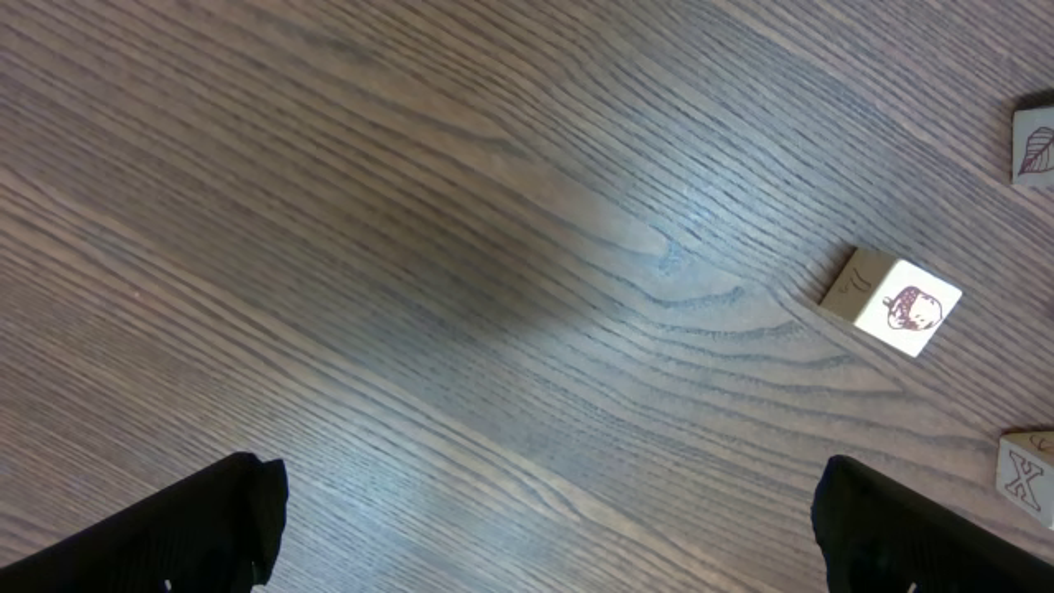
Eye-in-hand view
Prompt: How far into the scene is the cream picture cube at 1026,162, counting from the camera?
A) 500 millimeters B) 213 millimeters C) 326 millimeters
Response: B

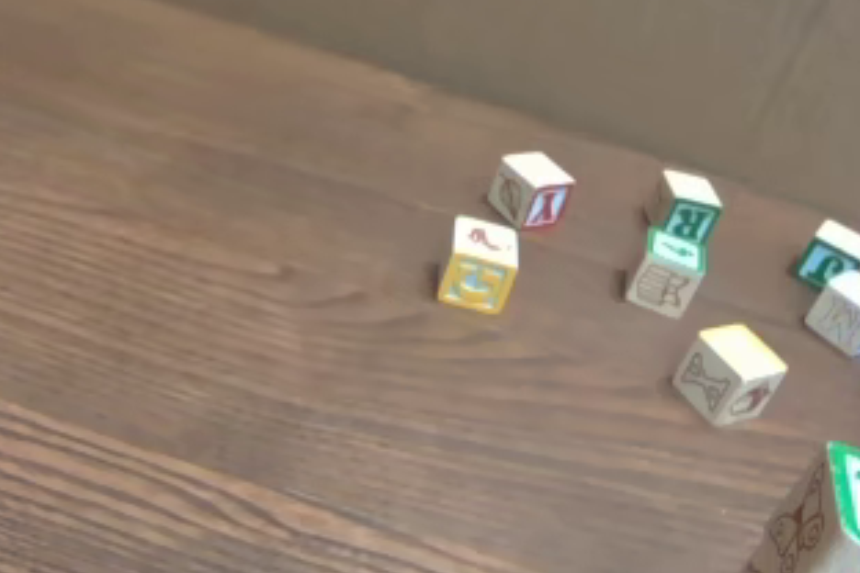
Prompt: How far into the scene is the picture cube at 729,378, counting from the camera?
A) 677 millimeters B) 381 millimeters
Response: B

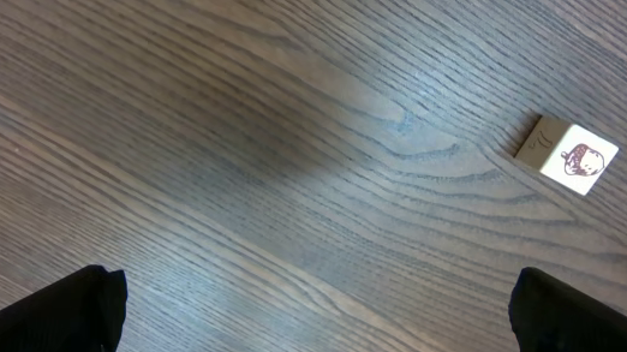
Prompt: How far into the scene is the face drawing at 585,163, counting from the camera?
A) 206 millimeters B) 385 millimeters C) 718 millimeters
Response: A

